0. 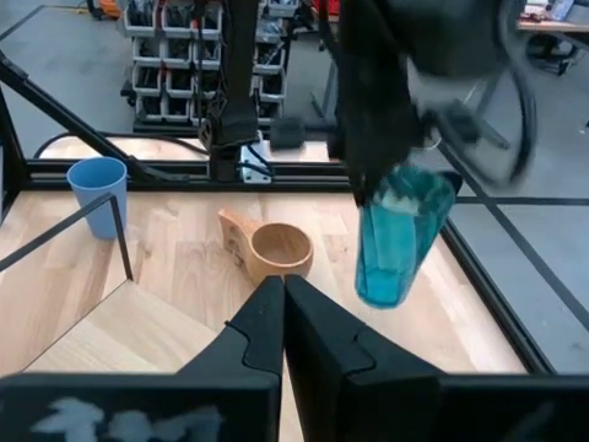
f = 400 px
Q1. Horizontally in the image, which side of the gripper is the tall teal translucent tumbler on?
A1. right

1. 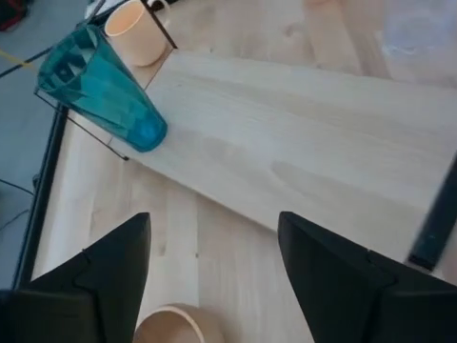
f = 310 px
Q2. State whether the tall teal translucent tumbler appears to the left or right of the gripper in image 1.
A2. left

